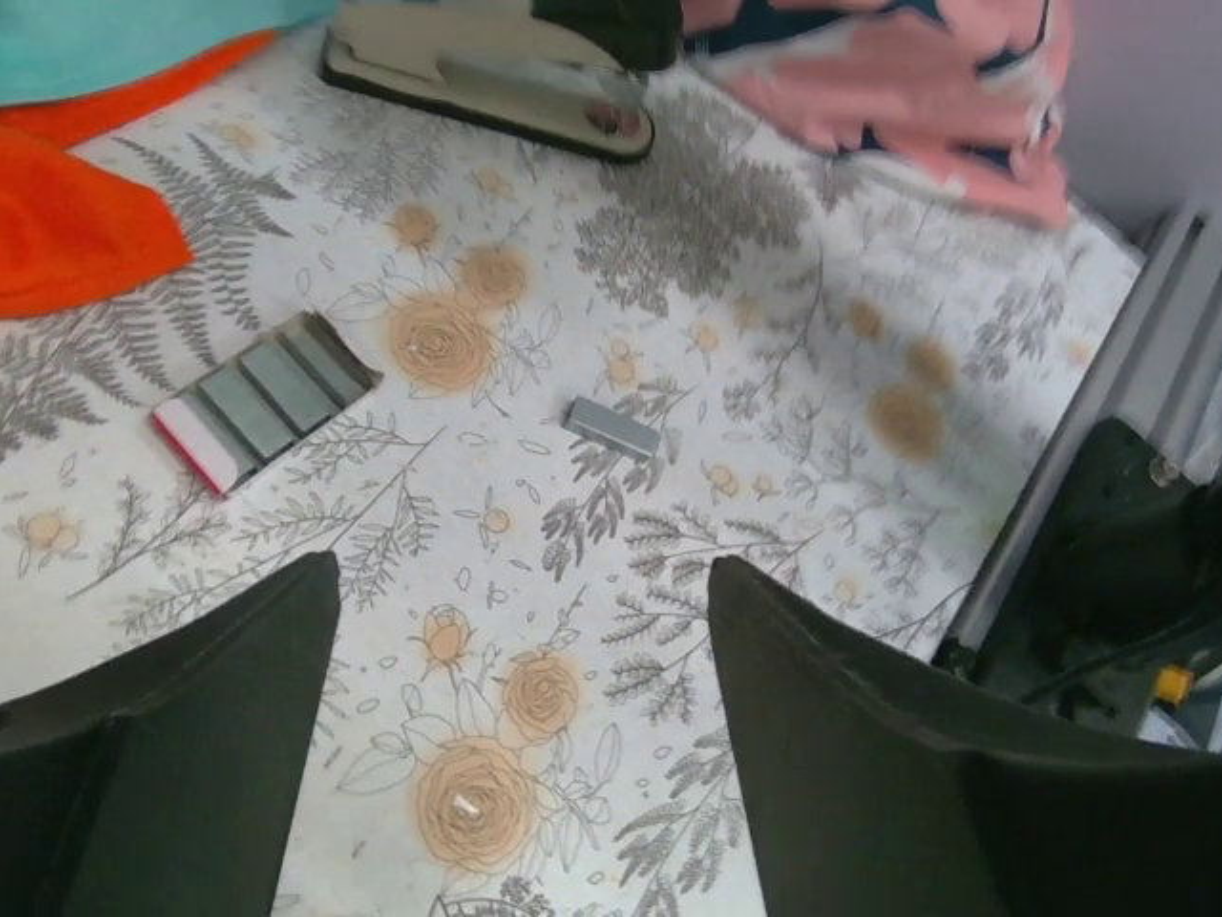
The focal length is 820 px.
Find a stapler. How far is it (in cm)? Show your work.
Position in the image: (524, 75)
Edges: (325, 81), (644, 81)
Span in pixels = 644 - 325 = 319 px
Physical span ≈ 15.3 cm
Distance = focal length * physical span / span in pixels = 820 * 15.3 / 319 = 39.3 cm
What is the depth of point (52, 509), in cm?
26.3
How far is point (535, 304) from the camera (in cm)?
34.9
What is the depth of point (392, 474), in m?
0.301
